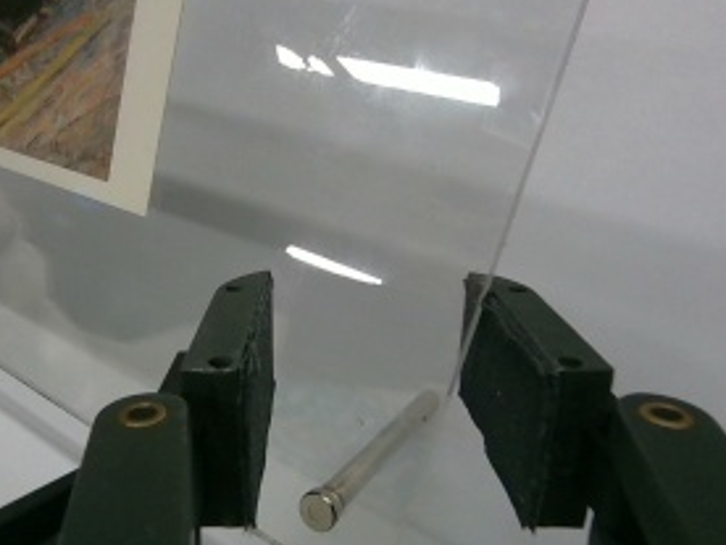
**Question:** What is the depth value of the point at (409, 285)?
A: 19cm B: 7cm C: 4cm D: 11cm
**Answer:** A

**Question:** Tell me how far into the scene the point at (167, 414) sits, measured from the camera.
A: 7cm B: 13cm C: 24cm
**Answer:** A

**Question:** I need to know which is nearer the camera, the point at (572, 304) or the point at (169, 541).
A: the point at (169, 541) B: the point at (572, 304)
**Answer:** A

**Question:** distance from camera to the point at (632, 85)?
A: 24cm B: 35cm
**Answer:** A

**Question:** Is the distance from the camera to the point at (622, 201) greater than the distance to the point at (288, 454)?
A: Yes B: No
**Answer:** A

